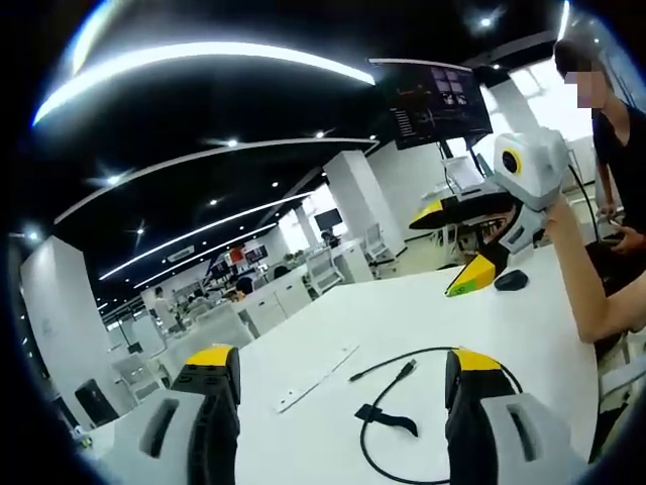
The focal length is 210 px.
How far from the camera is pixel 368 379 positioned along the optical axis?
0.40 meters

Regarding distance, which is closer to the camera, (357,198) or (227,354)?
(227,354)

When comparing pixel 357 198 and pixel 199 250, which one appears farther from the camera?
pixel 199 250

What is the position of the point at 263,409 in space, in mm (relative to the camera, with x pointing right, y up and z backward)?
(-190, -407, -400)

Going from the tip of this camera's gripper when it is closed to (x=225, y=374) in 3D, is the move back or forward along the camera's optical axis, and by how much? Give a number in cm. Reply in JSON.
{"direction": "back", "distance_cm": 5.0}

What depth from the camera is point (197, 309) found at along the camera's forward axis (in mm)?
3302

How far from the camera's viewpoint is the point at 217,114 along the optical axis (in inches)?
75.05

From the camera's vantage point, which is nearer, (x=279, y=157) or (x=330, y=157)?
(x=279, y=157)

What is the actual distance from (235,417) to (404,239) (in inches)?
214.04

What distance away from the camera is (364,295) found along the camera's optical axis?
0.94 m

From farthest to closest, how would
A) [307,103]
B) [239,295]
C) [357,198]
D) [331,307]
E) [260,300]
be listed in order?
[357,198] → [239,295] → [307,103] → [260,300] → [331,307]

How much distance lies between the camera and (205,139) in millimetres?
2171

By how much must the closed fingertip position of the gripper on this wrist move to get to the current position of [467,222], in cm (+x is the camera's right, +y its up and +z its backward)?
(16.3, 8.3, -10.5)

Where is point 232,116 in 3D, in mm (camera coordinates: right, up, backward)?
(-1361, 1685, -2091)

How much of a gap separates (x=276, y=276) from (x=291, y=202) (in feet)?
8.95

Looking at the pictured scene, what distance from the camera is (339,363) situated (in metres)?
0.51

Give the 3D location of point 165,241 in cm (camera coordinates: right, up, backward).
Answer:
(-401.8, 15.4, -370.3)

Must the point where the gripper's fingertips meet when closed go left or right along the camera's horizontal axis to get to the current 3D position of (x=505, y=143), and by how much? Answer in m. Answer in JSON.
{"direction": "right", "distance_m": 0.164}

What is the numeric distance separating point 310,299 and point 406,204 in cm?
354.6

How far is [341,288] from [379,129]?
4307 mm

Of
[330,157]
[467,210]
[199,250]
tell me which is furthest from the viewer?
[199,250]

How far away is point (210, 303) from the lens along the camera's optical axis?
3.75m

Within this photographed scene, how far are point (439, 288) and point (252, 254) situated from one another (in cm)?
529.9

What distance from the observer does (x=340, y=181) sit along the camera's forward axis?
178.87 inches

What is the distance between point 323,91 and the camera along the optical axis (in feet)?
7.96

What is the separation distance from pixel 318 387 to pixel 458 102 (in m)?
1.16

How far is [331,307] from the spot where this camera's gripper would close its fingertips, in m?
0.88
